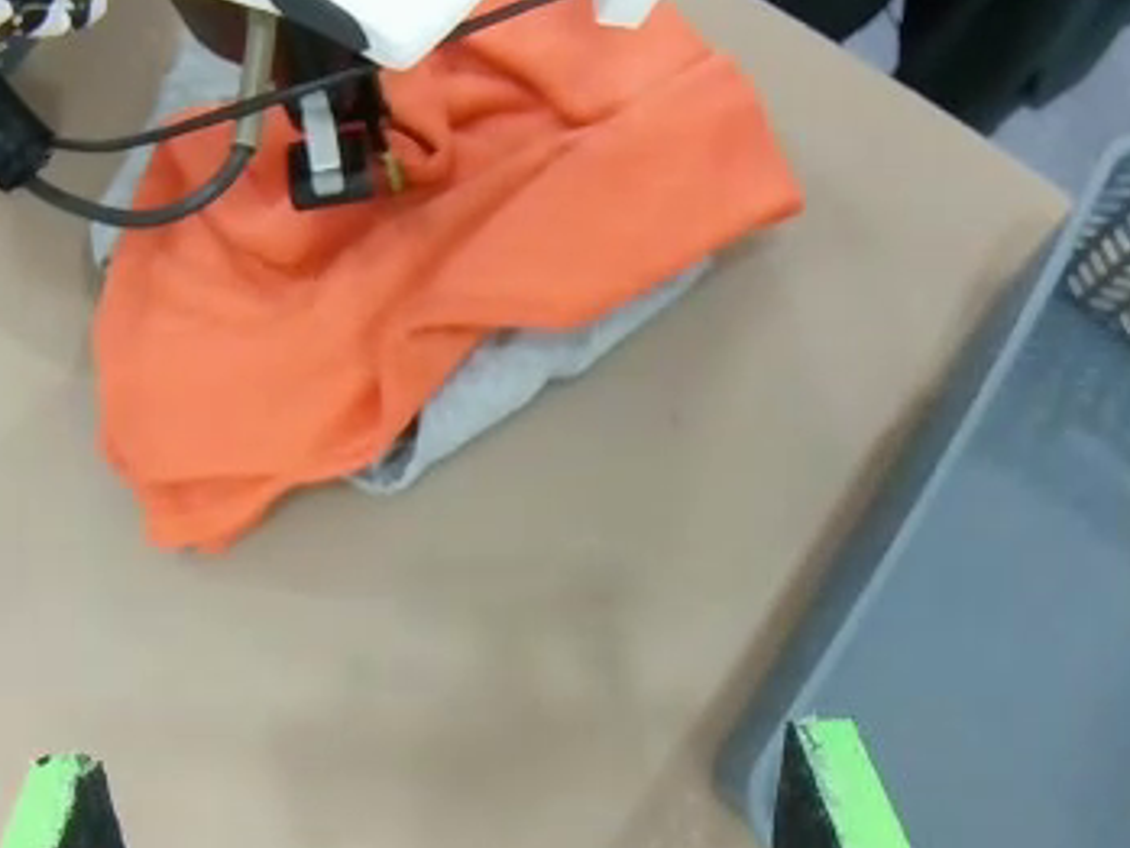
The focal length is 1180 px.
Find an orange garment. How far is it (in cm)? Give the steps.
Position in the image: (429, 260)
Opposite edges: (104, 450), (718, 52)
Span in pixels = sqrt((718 - 104)**2 + (450 - 52)**2) = 732 px
True span ~ 29.4 cm
Distance from the camera = focal length * true span / span in pixels = 1180 * 29.4 / 732 = 47.4 cm
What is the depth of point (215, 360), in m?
0.45
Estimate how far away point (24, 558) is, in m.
0.49
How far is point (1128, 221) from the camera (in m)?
0.43
